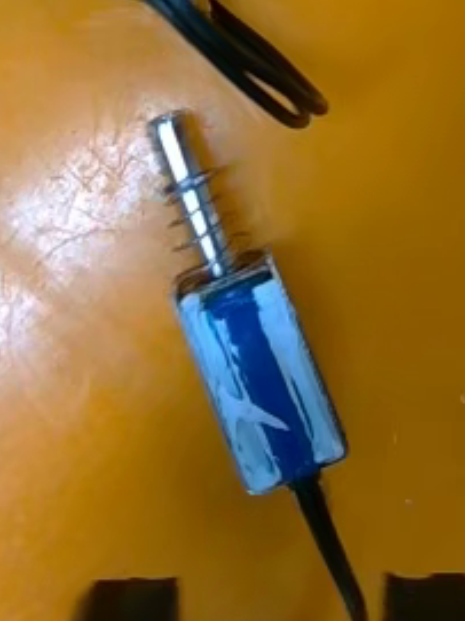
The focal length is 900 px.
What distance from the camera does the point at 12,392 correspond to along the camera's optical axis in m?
0.138

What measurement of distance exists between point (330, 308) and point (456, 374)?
0.022 meters

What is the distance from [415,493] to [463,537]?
0.010 metres

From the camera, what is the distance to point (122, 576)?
0.469ft

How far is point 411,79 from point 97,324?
2.33 inches

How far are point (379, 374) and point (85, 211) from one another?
0.164 feet

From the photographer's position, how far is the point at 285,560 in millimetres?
142

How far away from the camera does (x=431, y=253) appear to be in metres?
0.134

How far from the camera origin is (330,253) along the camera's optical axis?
0.134 metres

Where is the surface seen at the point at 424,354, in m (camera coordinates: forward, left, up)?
(0.137, -0.029, -0.006)

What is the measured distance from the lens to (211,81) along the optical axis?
0.427ft

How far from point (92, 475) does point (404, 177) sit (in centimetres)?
6.4

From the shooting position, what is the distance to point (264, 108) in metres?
0.129

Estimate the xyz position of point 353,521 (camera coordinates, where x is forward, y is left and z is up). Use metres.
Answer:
(0.141, -0.019, -0.031)

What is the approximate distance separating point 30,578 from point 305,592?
0.041 metres

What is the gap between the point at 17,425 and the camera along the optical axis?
139 mm

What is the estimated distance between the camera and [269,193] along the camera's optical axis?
0.133 meters

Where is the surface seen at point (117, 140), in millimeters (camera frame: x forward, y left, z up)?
(132, 17, 25)
